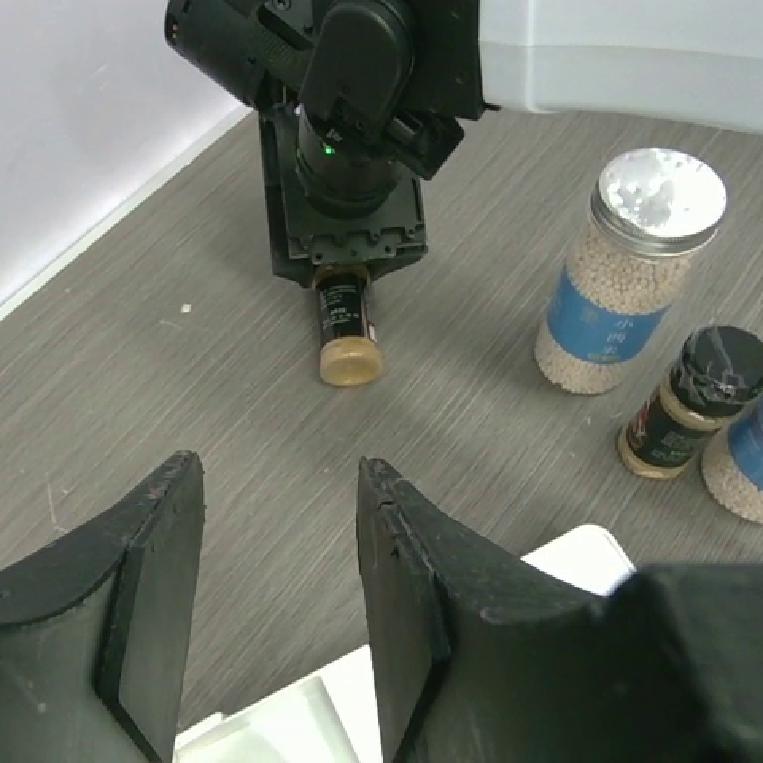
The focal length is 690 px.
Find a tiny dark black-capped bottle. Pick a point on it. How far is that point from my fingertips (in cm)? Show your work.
Where the fingertips would meet: at (277, 468), depth ~ 14.9 cm
Tiny dark black-capped bottle: at (722, 372), depth ~ 31.7 cm
Forward = object depth - fingertip depth = 31.7 - 14.9 = 16.8 cm
Right of the fingertips ~ 20.4 cm
Down from the fingertips ~ -2.4 cm
Total distance = sqrt(forward**2 + right**2 + down**2) = sqrt(16.8**2 + 20.4**2 + (-2.4)**2) = 26.5 cm
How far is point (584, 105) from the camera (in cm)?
21.6
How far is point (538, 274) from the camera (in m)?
0.483
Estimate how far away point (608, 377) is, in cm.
41.4
